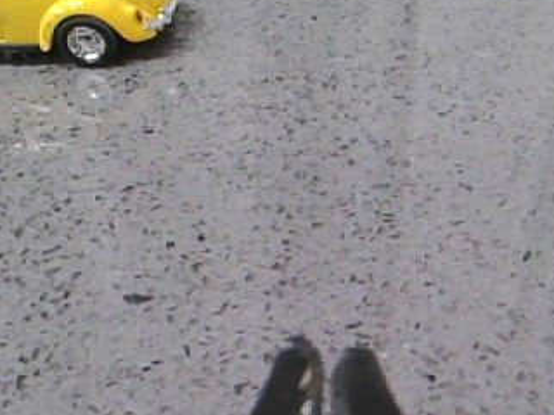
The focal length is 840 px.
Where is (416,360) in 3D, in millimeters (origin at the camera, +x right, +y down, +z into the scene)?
(29, 32, 175)

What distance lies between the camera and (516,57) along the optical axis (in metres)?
0.273

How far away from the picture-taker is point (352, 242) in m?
0.204

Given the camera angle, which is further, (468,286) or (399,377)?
(468,286)

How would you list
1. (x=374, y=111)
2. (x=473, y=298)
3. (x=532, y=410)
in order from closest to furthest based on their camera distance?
(x=532, y=410) < (x=473, y=298) < (x=374, y=111)

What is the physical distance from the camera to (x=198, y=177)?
0.743 ft

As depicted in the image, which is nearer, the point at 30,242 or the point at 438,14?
the point at 30,242

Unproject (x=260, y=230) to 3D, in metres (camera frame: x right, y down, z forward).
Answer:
(-0.004, 0.006, 0.208)

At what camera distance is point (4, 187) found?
224 mm

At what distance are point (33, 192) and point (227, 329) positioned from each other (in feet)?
0.235

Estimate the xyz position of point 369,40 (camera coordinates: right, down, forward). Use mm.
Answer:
(31, -57, 284)

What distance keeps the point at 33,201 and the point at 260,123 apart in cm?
6.7

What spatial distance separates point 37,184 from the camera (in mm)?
225

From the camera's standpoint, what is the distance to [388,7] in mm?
303

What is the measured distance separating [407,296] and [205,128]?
85 millimetres

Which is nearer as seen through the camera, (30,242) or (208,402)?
(208,402)

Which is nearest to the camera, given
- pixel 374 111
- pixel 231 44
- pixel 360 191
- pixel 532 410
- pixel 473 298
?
pixel 532 410

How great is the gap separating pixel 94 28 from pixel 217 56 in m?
0.040

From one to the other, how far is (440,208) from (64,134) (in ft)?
0.353

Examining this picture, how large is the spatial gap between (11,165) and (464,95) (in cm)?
13.3

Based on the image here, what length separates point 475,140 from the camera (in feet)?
0.776

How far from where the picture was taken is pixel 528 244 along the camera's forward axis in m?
0.202

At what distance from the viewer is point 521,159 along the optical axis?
0.751ft
